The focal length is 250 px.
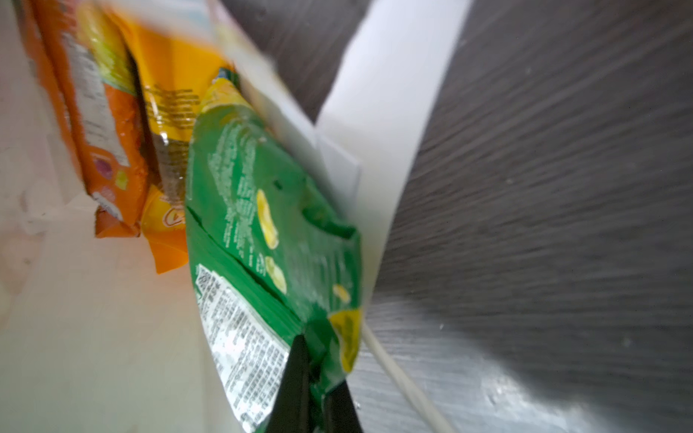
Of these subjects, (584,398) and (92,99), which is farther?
(92,99)

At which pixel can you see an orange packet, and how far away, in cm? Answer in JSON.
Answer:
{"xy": [106, 157], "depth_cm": 14.5}

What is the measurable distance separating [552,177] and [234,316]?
0.384 ft

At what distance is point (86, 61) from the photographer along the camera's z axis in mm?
123

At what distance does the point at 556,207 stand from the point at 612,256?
1.5 cm

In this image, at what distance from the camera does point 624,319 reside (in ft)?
0.216

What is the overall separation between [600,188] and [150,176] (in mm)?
212

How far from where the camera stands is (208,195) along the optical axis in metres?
0.107

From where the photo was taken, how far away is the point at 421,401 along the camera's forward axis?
110 millimetres

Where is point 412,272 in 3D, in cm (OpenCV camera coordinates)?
(2.6, 2.1, 10.3)

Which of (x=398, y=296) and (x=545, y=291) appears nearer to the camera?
(x=545, y=291)

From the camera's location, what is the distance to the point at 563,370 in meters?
0.075

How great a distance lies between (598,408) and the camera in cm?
7.2

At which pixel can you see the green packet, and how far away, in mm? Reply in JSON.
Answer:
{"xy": [257, 234], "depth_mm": 91}

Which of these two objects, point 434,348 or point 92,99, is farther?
point 92,99

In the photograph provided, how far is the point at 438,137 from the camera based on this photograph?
8.7cm

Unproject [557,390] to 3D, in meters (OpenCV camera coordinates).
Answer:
(0.061, 0.047, 0.077)

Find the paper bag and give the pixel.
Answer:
[378,111]

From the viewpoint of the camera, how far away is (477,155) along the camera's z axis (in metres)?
0.081

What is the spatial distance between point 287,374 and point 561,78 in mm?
100
